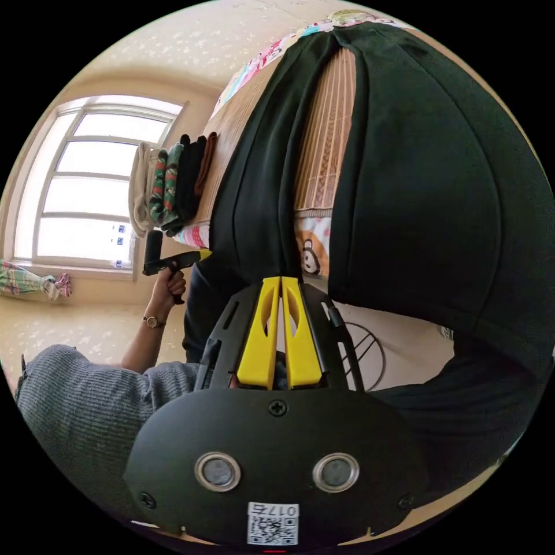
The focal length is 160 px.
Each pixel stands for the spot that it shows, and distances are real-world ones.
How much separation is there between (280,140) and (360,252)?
22.0 centimetres

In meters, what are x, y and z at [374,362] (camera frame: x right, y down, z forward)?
(0.432, 0.352, 0.608)

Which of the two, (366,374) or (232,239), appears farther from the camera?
(366,374)

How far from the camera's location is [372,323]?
62.9cm

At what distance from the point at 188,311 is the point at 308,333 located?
44.8 cm

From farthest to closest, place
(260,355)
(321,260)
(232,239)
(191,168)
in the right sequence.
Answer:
1. (191,168)
2. (232,239)
3. (321,260)
4. (260,355)

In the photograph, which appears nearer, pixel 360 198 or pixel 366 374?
pixel 360 198

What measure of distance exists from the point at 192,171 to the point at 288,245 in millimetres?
575

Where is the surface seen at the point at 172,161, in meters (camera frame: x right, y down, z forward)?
(-0.375, -0.431, 0.402)

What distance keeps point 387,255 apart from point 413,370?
28.26 inches

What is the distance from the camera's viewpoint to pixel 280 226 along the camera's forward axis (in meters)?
0.206

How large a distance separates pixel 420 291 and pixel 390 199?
0.271 ft

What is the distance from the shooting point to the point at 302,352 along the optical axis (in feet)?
0.226

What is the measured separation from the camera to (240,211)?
27.0 centimetres

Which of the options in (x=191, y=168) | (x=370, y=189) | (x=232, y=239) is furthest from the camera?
(x=191, y=168)

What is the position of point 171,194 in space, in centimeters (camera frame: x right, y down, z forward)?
(-37.1, -30.8, 44.3)

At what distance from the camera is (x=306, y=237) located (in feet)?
0.622

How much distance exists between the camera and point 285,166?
0.189 m

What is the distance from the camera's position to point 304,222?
0.185m

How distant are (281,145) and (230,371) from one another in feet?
0.935

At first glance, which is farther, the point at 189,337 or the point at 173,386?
the point at 189,337

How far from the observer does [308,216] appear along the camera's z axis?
17.7 centimetres

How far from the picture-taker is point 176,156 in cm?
40.3
